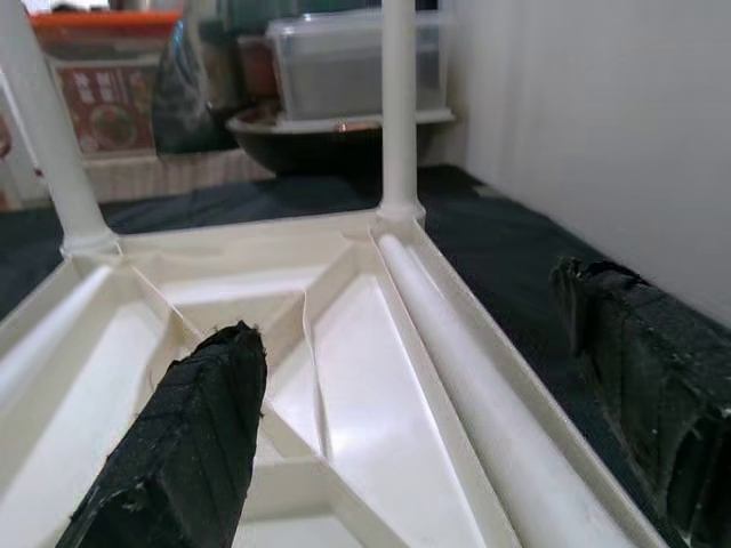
> So which is further, pixel (x=231, y=72) or pixel (x=571, y=265)?
It's pixel (x=231, y=72).
> How far is pixel (x=472, y=241) away from pixel (x=239, y=98)? No need to be exact.
Looks like 74 centimetres.
> Give the 3D distance separating pixel (x=231, y=72) and pixel (x=352, y=367). No need to be exact.
I'd say 90 centimetres.
> With pixel (x=374, y=282) as zero, what's the depth of pixel (x=472, y=241)? No need to be exact.
Around 9 centimetres, I think.
> Tell me the distance from the viewpoint to pixel (x=239, y=98). No need to be exact.
Looks like 101 centimetres.
> Give the 3D distance separating pixel (x=149, y=425) and pixel (x=374, y=282). No need to be exact.
Roughly 32 centimetres in a straight line.
> depth of pixel (x=352, y=367)
No need to be exact.
The camera is 28 centimetres from pixel (x=352, y=367).
